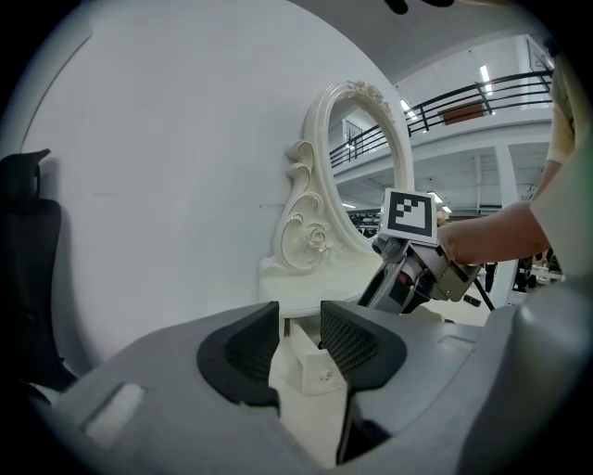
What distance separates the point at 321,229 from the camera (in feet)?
1.095

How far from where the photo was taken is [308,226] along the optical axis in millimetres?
330

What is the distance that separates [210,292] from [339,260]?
0.342 m

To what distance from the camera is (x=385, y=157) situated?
2445 mm

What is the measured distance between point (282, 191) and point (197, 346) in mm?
333

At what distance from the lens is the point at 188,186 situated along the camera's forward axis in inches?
9.69

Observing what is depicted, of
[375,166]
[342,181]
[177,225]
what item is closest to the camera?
[177,225]

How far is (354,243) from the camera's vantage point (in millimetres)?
391

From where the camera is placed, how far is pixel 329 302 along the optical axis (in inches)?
3.71

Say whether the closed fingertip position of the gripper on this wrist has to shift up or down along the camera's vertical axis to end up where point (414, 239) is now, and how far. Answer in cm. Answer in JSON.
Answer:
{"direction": "up", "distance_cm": 4.8}

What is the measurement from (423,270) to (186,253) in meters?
0.406

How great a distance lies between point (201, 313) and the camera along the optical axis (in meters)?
0.269

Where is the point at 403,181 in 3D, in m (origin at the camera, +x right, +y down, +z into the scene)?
(0.485, -0.247, 0.538)

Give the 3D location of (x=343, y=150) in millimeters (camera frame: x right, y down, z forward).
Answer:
(1411, -2665, 3956)

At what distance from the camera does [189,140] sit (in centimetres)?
23.1

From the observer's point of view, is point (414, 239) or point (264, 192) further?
point (264, 192)

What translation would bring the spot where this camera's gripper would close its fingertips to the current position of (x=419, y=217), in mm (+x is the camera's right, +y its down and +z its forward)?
(127, -72, 18)

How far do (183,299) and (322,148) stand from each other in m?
0.494

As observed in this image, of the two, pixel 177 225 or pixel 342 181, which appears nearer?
pixel 177 225

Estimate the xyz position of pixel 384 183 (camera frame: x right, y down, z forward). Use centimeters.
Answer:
(234.1, -139.8, 333.8)

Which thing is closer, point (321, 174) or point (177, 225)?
point (177, 225)

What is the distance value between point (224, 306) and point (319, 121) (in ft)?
1.735

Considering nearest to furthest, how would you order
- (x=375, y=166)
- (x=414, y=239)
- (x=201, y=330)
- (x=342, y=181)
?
(x=201, y=330)
(x=414, y=239)
(x=375, y=166)
(x=342, y=181)

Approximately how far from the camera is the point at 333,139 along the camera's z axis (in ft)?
13.860

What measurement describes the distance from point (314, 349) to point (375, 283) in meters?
0.124

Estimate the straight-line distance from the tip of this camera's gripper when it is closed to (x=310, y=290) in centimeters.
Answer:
16.1

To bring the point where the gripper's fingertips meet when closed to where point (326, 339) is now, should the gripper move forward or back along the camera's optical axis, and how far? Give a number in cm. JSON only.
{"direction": "back", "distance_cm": 2.2}
